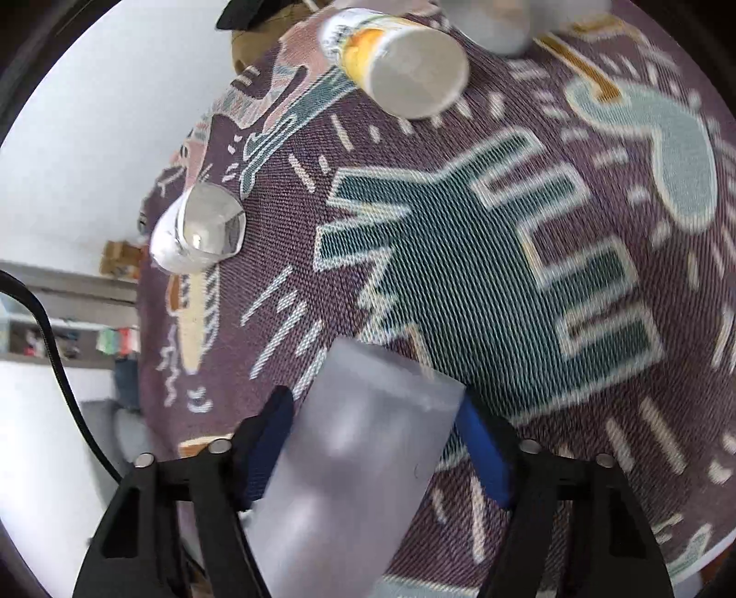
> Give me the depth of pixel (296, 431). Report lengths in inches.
4.1
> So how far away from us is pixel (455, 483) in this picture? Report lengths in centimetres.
11.6
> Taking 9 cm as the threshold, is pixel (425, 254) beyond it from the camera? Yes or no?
yes
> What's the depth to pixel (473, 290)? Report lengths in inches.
4.9
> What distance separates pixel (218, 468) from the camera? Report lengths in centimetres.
6.5
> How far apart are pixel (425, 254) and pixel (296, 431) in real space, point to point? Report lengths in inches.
4.0
